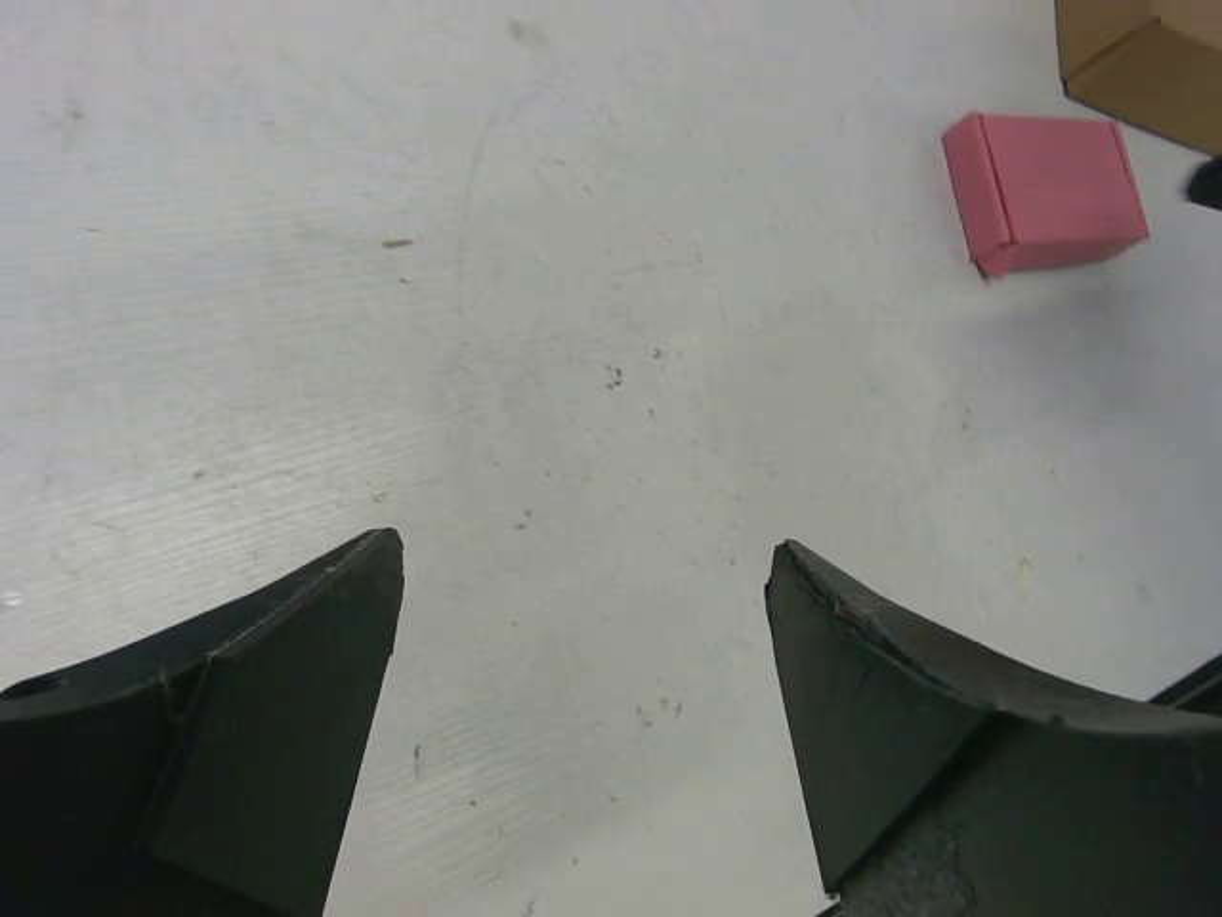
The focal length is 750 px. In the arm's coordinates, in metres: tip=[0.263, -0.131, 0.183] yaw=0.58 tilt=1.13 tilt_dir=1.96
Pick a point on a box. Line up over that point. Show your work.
Box: pixel (1045, 190)
Spot straight below the gripper: (444, 586)
Offset right in the picture ≈ 0.327 m
Offset up in the picture ≈ 0.236 m
Picture right, in the arm's axes = (cos(yaw), sin(yaw)) = (cos(0.58), sin(0.58)) = (0.836, 0.548)
Picture up, in the arm's axes = (-sin(yaw), cos(yaw)) = (-0.548, 0.836)
Move = offset right · picture right + offset up · picture up = 0.327 · (0.836, 0.548) + 0.236 · (-0.548, 0.836) = (0.144, 0.376) m
New position = tip + move = (0.263, -0.131) + (0.144, 0.376) = (0.407, 0.245) m
Distance to move = √(0.144² + 0.376²) = 0.403 m
Already lined up (within 0.02 m)? 0.403 ≥ 0.02, so no
